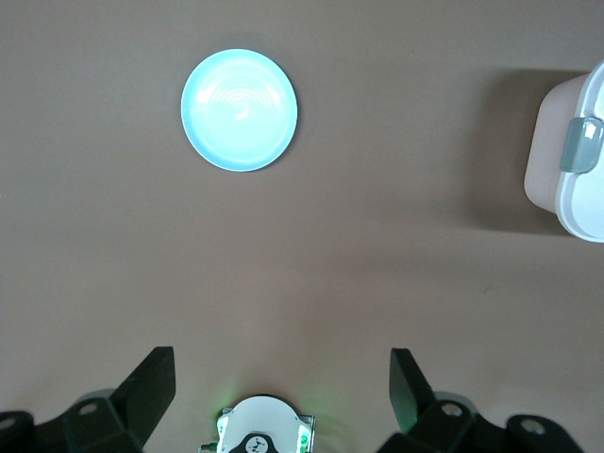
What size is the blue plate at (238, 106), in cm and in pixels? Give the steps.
True span ≈ 18.5 cm
Opposite edges: (239, 49), (239, 171)
Span in pixels = 171 − 49 = 122 px
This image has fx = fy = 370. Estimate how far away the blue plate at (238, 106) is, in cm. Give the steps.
Distance from the camera = focal length × true span / span in pixels = 370 × 18.5 / 122 = 56.1 cm
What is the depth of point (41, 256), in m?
0.671
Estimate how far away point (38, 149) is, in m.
0.623
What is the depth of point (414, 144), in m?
0.592
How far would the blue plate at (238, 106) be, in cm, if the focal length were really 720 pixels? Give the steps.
Distance from the camera = focal length × true span / span in pixels = 720 × 18.5 / 122 = 109.2 cm
